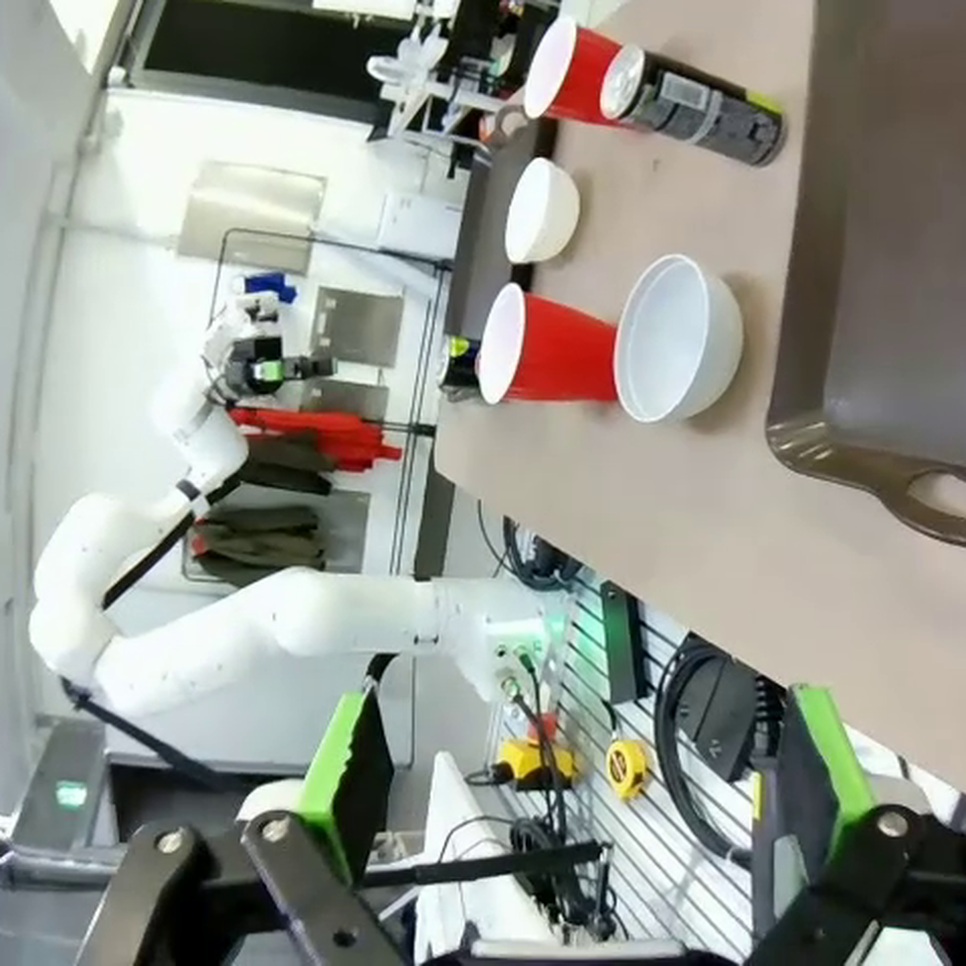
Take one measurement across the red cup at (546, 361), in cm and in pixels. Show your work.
Real size ≈ 7.8 cm
Edge pixels: (546, 300), (546, 399)
Apparent size = 399 - 300 = 99 px
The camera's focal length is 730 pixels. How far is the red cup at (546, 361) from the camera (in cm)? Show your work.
Distance = focal length * real size / apparent size = 730 * 7.8 / 99 = 57.5 cm
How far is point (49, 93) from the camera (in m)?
2.63
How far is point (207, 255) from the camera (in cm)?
374.1
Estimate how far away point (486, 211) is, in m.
1.00
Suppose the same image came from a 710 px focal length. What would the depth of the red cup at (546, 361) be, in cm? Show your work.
Distance = focal length * real size / apparent size = 710 * 7.8 / 99 = 55.9 cm
